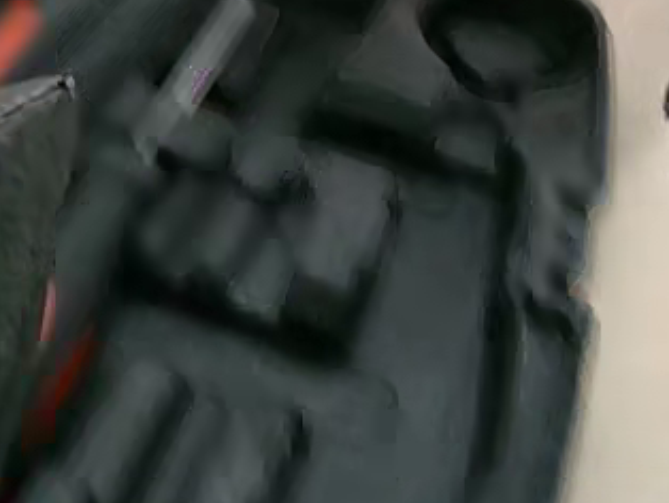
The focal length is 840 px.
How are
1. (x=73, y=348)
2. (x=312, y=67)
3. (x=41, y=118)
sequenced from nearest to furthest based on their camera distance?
(x=41, y=118)
(x=73, y=348)
(x=312, y=67)

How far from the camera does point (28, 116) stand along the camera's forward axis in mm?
81

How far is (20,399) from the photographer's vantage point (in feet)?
0.260

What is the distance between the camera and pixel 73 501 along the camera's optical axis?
172 millimetres

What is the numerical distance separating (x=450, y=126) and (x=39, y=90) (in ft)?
0.595

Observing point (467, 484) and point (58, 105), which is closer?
point (58, 105)

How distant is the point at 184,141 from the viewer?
0.767 feet

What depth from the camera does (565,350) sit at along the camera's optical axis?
211 mm

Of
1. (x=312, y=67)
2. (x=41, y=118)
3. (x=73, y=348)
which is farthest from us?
(x=312, y=67)

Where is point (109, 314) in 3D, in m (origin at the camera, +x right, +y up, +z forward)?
(-0.056, -0.015, 0.209)

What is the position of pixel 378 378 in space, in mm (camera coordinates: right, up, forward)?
(11, -31, 210)

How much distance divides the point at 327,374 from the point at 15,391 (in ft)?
0.443

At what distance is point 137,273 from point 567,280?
0.363ft

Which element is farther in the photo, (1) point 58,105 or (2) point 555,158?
(2) point 555,158

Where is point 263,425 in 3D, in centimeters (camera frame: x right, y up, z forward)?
(-1.6, -4.0, 19.8)

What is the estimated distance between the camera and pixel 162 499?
182mm

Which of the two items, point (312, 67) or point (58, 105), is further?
point (312, 67)

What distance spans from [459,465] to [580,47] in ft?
0.487

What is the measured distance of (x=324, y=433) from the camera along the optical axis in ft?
0.655

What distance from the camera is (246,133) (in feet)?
0.801

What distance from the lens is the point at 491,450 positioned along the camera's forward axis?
198 millimetres

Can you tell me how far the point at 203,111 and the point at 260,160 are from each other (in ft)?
0.085

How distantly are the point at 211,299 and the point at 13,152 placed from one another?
0.136 m
